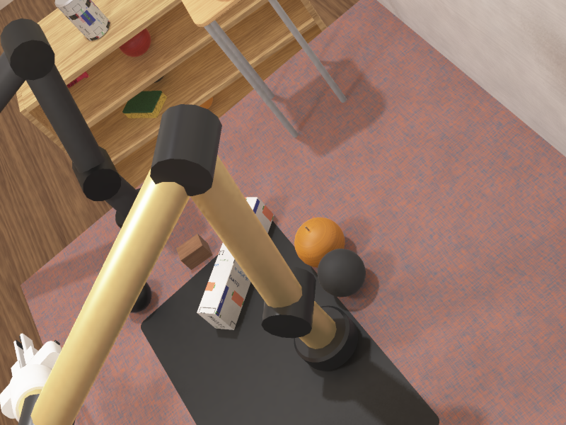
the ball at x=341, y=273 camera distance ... 130 cm.
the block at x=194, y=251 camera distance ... 150 cm.
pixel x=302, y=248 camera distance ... 135 cm.
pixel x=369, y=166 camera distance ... 146 cm.
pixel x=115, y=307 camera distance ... 103 cm.
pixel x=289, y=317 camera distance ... 119 cm.
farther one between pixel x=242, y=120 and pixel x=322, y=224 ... Pixel x=242, y=120.
